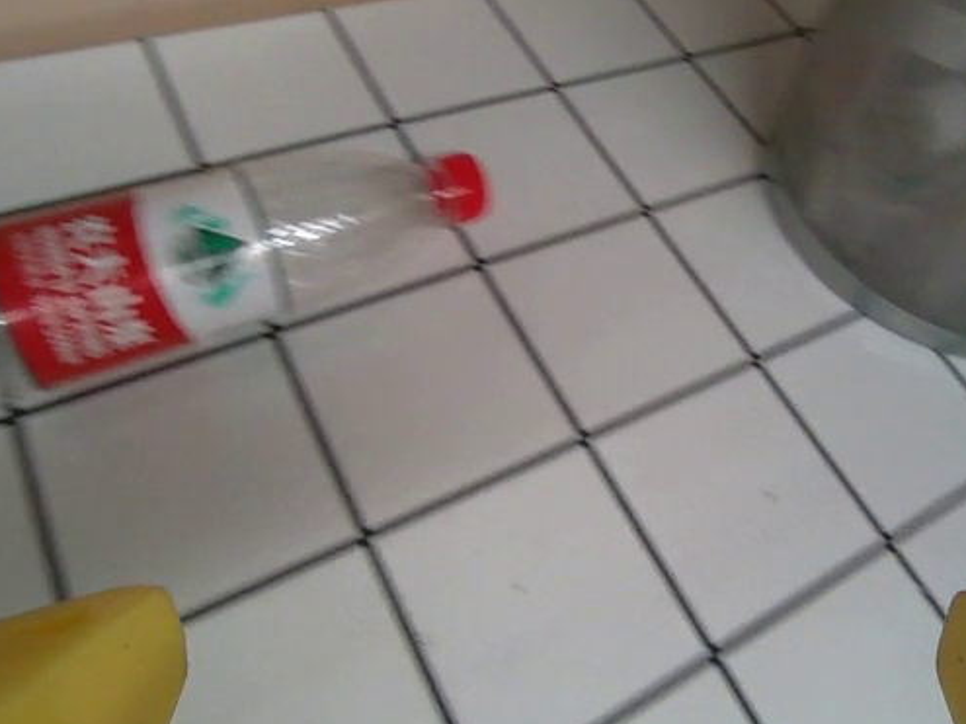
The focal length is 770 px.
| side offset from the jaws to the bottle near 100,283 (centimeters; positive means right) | -16 |
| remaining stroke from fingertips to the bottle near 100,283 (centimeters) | 18 |
